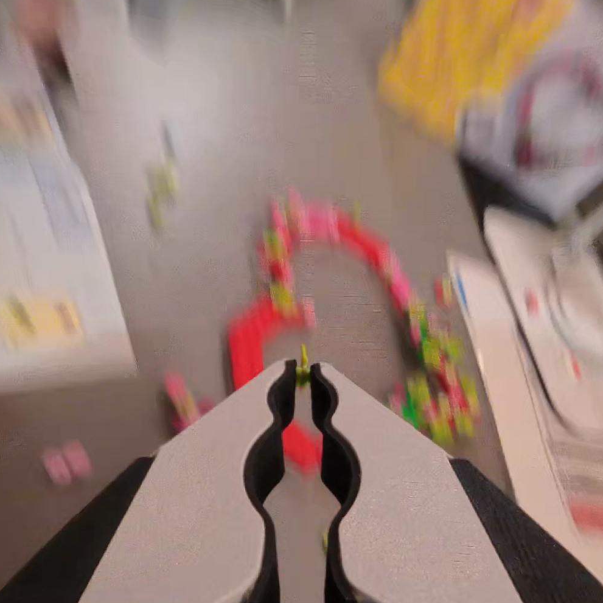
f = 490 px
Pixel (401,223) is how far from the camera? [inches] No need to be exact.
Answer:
16 in
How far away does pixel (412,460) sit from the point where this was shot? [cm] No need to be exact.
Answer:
9 cm
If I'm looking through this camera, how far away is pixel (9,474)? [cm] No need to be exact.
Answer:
17 cm
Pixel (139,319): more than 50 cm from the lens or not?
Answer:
Nope
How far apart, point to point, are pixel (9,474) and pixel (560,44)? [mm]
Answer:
528 mm
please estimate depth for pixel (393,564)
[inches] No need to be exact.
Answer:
3 in
